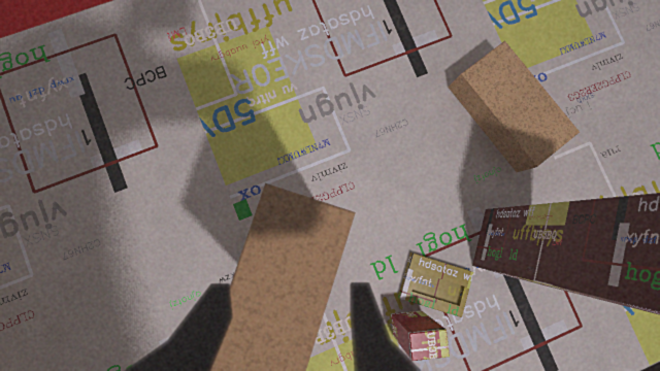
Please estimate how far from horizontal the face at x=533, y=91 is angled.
0°
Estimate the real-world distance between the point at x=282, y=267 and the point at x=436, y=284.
293 mm
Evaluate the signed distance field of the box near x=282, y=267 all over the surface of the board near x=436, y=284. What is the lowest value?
94 mm
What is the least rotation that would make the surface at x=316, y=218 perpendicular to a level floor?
90°
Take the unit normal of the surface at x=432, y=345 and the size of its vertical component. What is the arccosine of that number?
0°
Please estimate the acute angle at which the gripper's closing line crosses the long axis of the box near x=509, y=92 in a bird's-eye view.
53°
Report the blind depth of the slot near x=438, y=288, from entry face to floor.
7 mm
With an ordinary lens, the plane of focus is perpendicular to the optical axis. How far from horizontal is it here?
7°
